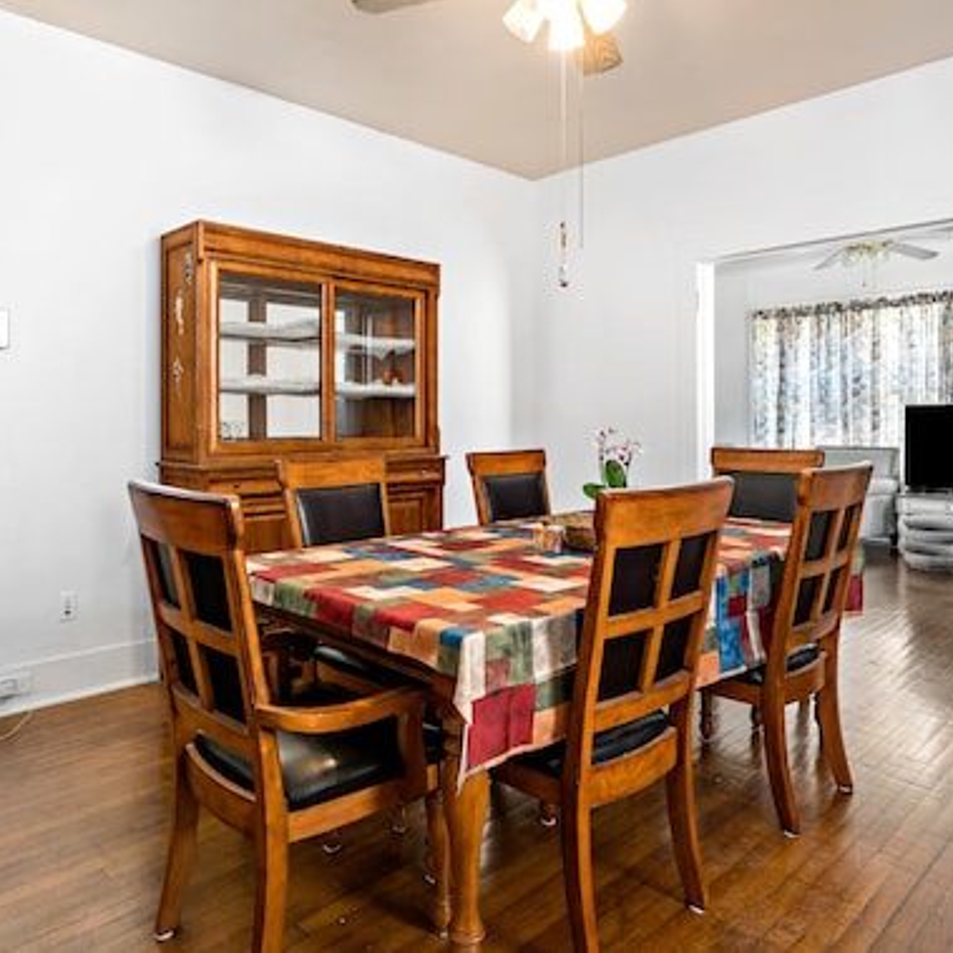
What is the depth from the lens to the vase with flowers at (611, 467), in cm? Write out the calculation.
Opposite edges: (612, 427), (594, 498)
Real size across the line of sight ≈ 21.5 cm
Apparent size = sqrt((612 - 594)^2 + (498 - 427)^2) = 73 px
Focal length ≈ 780 px
Distance from the camera = focal length * real size / apparent size = 780 * 21.5 / 73 = 229.7 cm
